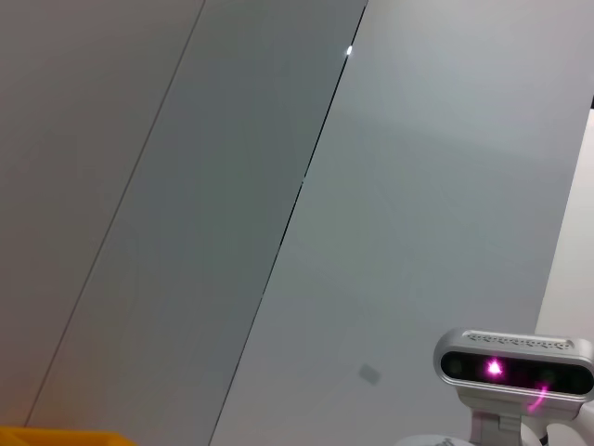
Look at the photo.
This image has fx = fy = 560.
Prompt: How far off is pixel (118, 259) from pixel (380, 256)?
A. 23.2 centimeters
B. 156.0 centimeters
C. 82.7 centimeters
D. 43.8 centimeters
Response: D. 43.8 centimeters

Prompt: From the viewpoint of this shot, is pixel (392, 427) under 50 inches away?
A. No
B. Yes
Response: B. Yes

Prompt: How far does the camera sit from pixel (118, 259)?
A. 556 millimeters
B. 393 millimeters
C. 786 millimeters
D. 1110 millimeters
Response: A. 556 millimeters

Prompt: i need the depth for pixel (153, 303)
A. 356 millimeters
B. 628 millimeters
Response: B. 628 millimeters

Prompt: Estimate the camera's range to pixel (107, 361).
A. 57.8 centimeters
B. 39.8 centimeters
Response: A. 57.8 centimeters

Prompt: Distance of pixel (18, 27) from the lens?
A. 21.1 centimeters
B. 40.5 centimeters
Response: B. 40.5 centimeters

